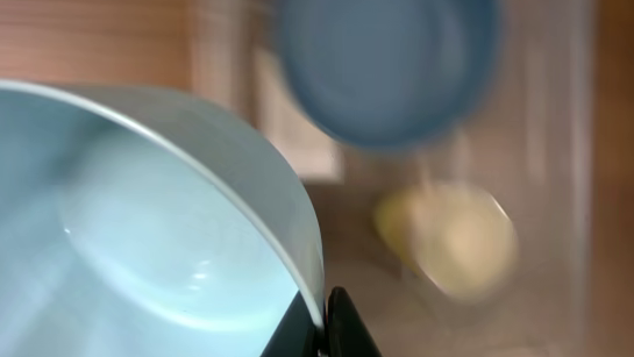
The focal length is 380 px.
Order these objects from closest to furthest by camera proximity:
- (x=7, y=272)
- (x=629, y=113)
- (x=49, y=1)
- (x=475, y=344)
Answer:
1. (x=7, y=272)
2. (x=49, y=1)
3. (x=475, y=344)
4. (x=629, y=113)

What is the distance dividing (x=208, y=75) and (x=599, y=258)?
0.485 meters

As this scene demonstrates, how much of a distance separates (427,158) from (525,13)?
0.205 metres

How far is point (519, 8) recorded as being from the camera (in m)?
0.412

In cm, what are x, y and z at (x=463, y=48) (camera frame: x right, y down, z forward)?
(14.1, -12.5, 35.6)

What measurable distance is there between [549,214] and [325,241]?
0.263m

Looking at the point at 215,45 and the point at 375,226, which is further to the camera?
the point at 375,226

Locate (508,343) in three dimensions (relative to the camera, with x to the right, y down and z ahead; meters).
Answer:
(0.216, 0.185, 0.418)

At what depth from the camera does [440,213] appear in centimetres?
26.4

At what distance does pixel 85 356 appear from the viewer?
0.131 m

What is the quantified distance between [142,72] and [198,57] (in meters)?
0.051

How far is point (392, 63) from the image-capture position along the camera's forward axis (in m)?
0.361

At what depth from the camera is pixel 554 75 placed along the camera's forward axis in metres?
0.422

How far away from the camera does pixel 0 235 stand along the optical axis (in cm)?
12.1

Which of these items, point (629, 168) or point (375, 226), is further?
point (629, 168)

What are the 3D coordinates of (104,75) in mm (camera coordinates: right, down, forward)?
(-190, -92, 338)

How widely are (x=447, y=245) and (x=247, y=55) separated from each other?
0.812 feet

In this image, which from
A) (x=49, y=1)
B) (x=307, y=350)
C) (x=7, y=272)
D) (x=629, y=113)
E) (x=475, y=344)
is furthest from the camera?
(x=629, y=113)

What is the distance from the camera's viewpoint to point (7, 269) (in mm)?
123

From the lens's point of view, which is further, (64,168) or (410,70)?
(410,70)

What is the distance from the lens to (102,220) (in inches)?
5.21

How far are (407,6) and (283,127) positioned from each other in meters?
0.168

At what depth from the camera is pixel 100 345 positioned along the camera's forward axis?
135 millimetres
